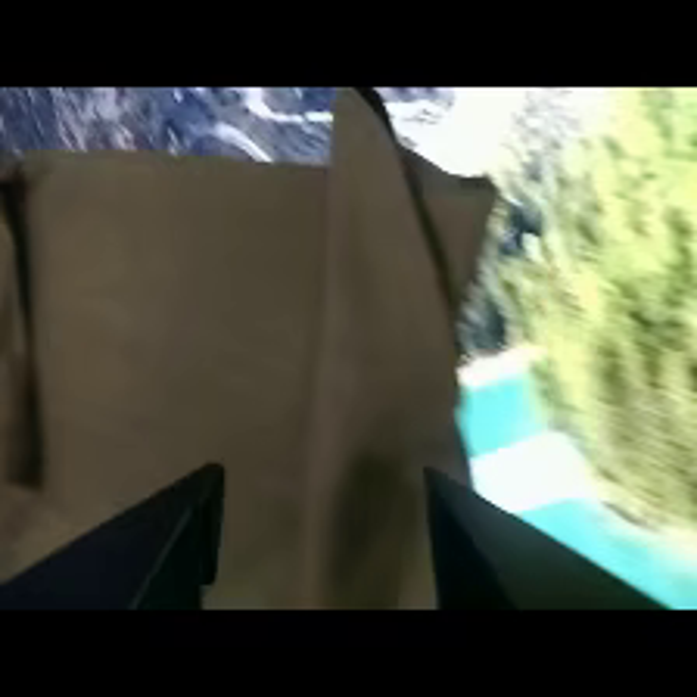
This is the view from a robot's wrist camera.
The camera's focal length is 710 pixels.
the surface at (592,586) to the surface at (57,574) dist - 80 millimeters
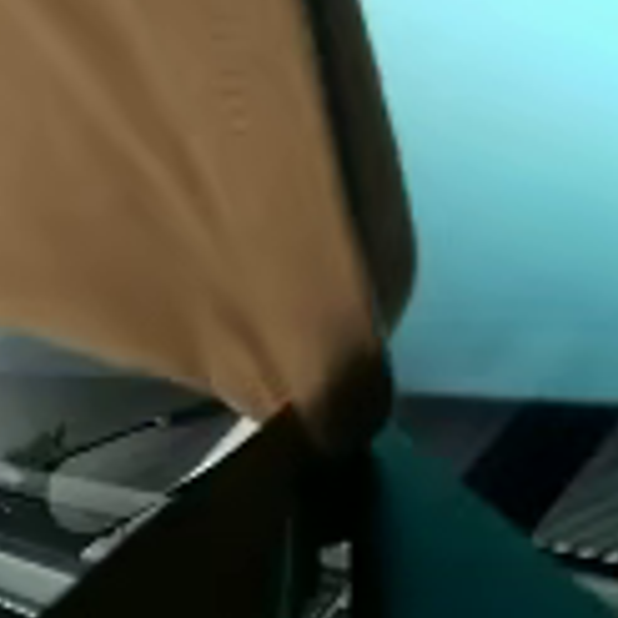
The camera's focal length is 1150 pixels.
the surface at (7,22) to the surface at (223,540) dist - 96 millimeters
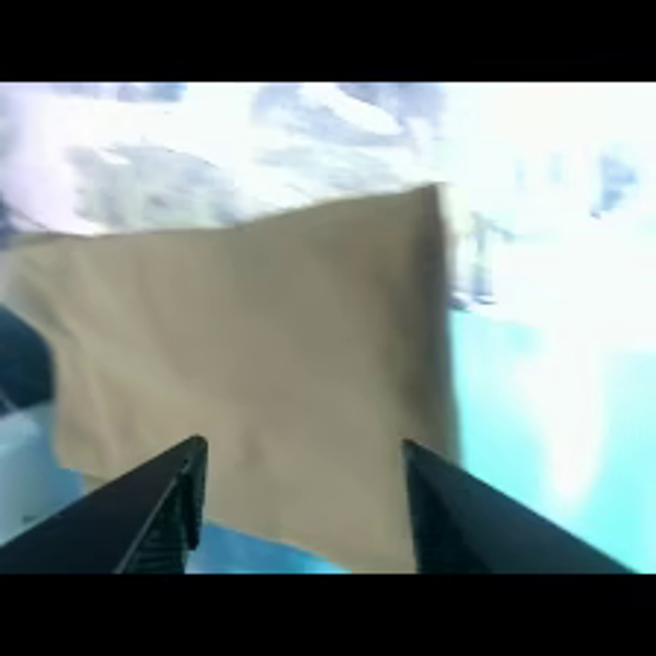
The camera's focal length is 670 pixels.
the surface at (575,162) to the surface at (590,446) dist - 103 millimeters
